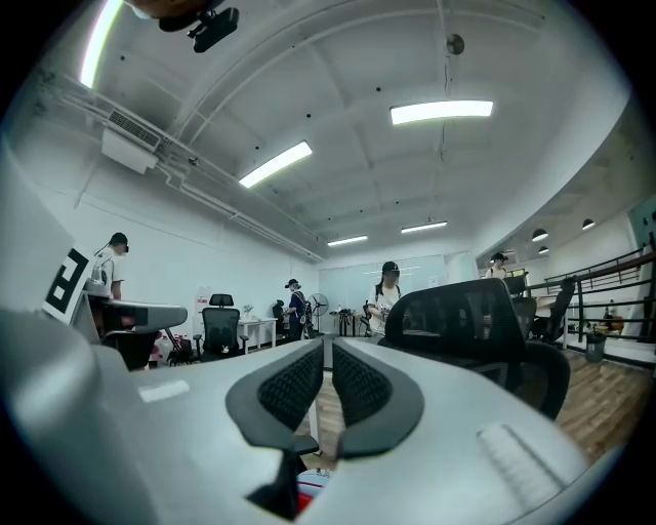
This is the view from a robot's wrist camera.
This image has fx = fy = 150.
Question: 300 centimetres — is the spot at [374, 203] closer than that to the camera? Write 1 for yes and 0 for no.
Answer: 0

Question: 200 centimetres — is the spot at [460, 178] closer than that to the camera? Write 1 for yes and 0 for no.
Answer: 0

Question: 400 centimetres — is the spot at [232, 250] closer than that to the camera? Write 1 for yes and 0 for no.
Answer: 1

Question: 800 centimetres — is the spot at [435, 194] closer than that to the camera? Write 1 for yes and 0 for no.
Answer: 1

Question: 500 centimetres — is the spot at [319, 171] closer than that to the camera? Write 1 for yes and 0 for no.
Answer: 1

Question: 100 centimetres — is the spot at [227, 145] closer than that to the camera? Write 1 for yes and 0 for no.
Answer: 0

